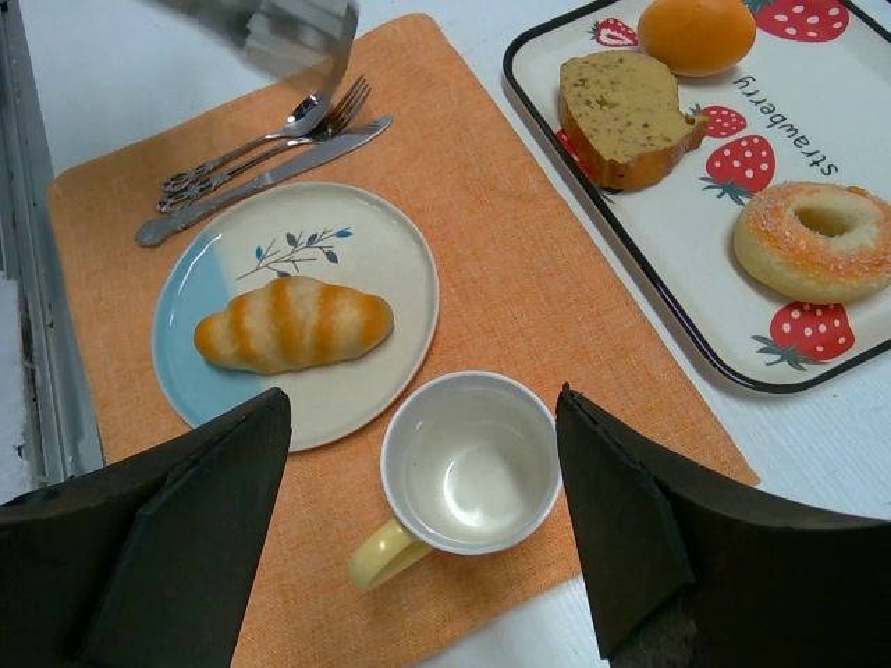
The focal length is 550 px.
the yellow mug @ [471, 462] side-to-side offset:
Right 0.021 m
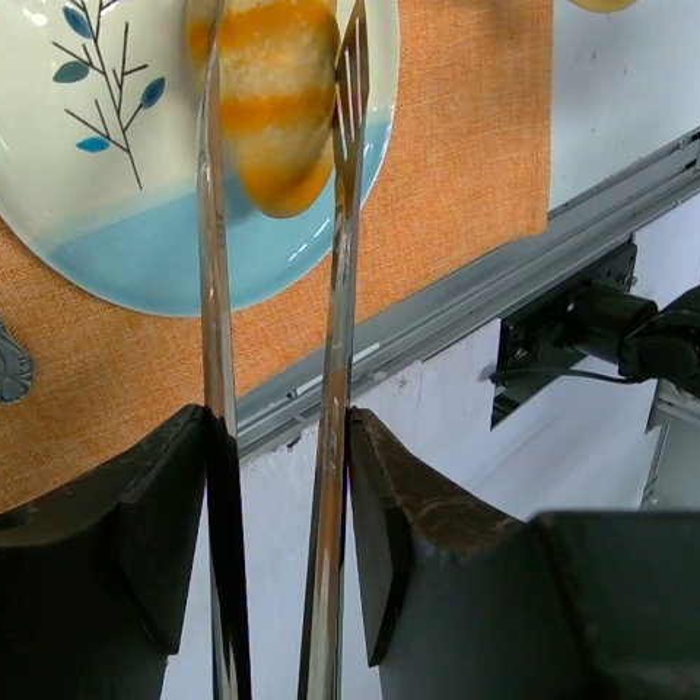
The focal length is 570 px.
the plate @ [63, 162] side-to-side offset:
Left 0.086 m
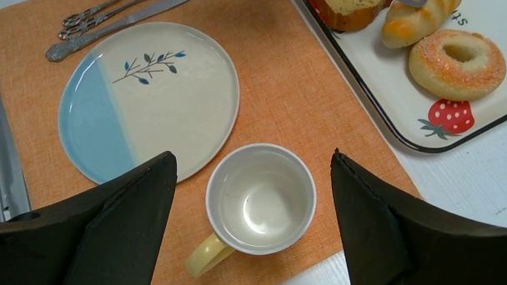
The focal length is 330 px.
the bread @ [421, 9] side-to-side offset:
Right 0.173 m
